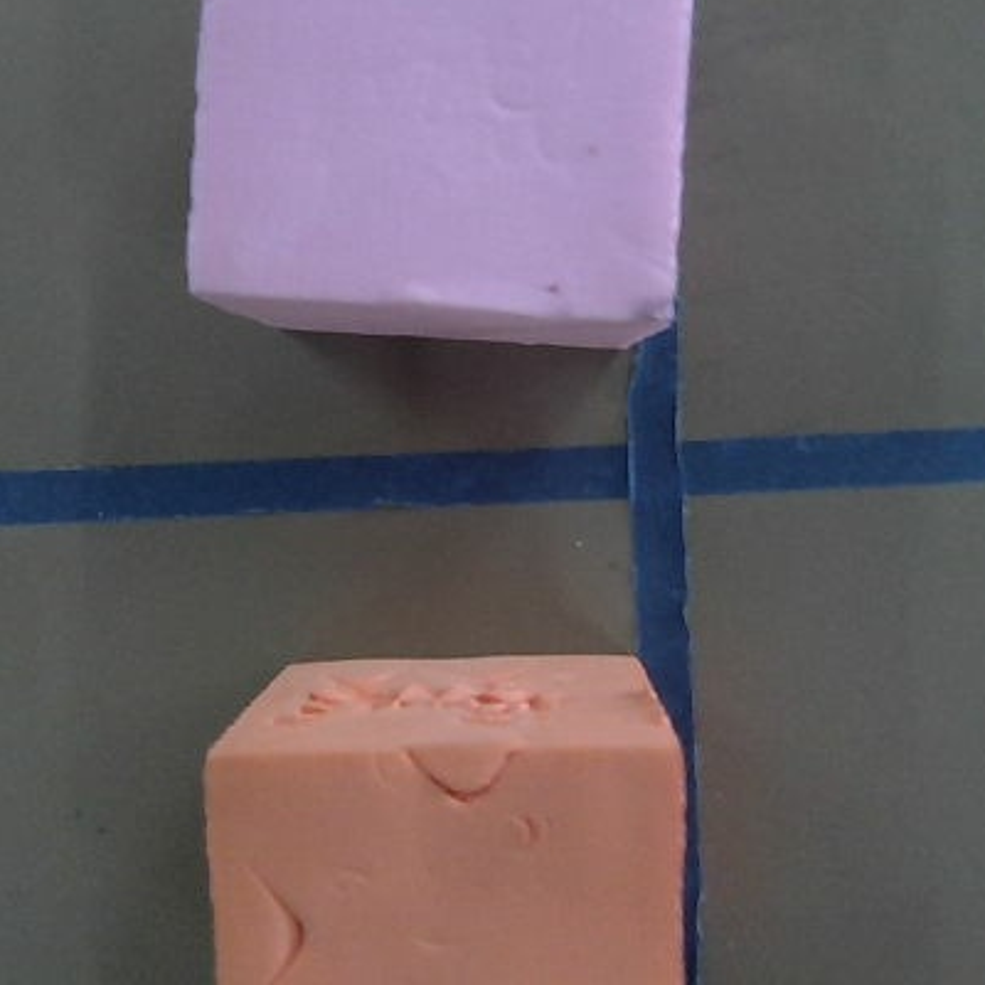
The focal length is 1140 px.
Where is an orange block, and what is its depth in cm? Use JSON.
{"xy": [429, 823], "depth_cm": 15.2}
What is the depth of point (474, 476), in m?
0.207
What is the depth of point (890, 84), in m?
0.208
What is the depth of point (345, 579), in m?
0.209
